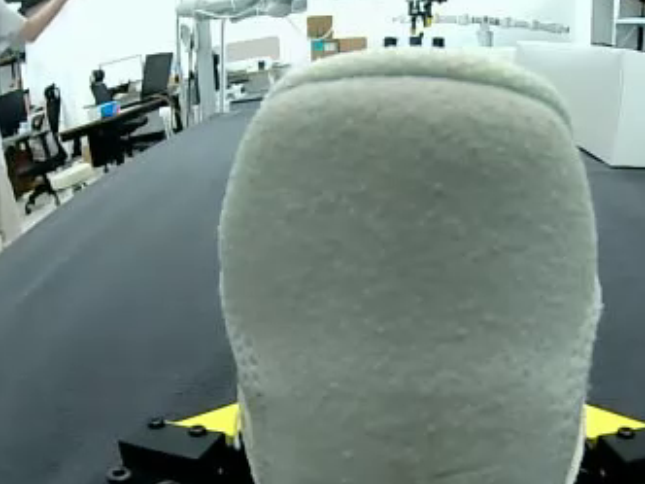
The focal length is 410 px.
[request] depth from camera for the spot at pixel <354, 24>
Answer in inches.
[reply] Somewhere near 153.1 in.
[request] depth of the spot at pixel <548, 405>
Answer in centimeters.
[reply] 5.3 cm.
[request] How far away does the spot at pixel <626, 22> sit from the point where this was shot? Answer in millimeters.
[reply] I'd say 3129 mm.
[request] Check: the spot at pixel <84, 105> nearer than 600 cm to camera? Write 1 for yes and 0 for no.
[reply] 1
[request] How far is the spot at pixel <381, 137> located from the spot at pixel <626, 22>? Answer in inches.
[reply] Approximately 201.7 in.
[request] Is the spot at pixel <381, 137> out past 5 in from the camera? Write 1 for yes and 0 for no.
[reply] 0
